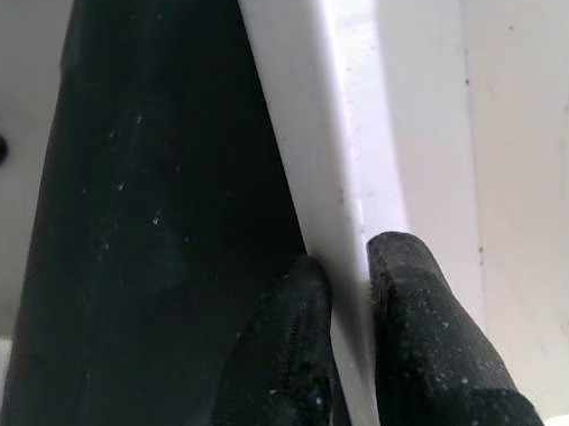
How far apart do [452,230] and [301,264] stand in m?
0.104

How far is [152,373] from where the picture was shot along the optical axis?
12.5 cm

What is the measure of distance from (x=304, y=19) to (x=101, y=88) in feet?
0.232

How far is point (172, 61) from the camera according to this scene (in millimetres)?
119

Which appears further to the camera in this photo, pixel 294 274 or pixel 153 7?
pixel 153 7

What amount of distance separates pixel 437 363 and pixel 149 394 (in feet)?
0.303

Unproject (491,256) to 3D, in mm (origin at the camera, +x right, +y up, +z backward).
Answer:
(80, -17, -173)

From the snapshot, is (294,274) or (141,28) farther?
(141,28)

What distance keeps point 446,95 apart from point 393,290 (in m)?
0.108

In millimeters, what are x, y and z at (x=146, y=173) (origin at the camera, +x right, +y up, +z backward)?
(-36, 10, -121)

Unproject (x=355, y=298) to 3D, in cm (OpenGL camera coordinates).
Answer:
(1.3, -1.6, -8.3)

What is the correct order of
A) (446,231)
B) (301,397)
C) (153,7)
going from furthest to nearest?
(446,231)
(153,7)
(301,397)

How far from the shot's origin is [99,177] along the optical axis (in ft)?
0.399

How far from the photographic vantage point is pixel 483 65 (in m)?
0.158

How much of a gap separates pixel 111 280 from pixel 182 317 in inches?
0.82

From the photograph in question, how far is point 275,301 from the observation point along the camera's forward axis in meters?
0.075

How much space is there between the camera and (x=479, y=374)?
0.188 feet

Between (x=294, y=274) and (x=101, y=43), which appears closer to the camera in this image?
(x=294, y=274)

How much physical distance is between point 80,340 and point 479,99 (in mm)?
150

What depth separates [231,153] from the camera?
12.4cm

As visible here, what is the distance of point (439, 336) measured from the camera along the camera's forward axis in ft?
0.204

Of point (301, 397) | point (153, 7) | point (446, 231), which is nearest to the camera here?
point (301, 397)

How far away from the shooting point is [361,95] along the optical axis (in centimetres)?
14.7
